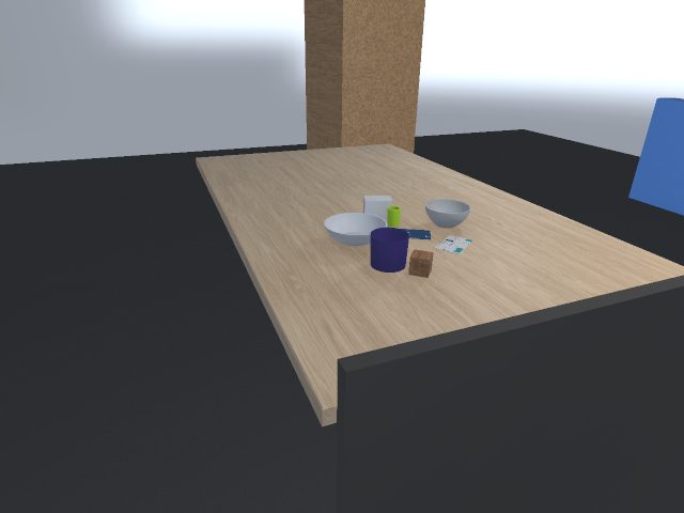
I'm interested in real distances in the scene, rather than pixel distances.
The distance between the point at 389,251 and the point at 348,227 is 21.4 cm.
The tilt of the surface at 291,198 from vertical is 90°.
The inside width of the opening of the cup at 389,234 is 7.1 cm.
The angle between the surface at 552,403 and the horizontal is 90°.
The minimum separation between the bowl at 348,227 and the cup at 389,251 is 2.9 cm.
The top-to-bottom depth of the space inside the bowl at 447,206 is 4.0 cm.
